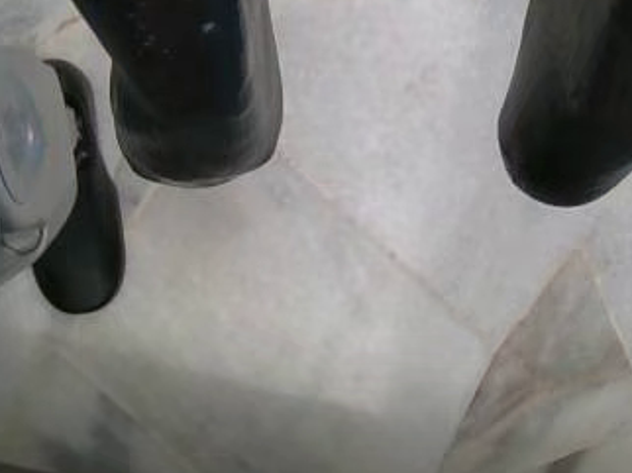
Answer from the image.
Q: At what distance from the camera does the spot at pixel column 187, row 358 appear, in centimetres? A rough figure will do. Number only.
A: 61
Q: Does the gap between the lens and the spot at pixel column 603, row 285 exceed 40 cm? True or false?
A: True.
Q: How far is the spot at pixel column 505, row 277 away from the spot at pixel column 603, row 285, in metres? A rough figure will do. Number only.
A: 0.09
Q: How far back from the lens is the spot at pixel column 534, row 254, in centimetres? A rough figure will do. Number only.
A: 67
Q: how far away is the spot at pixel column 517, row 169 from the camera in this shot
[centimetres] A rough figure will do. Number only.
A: 10
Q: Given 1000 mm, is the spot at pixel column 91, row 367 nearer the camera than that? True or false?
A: True.
